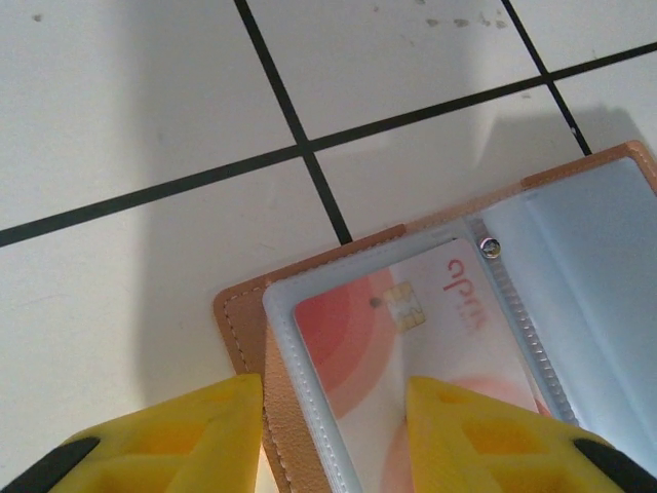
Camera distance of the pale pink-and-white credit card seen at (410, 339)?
approx. 102 mm

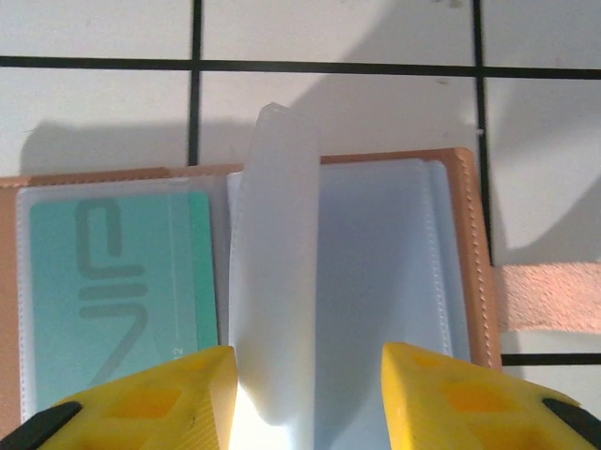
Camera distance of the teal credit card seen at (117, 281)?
approx. 112 mm

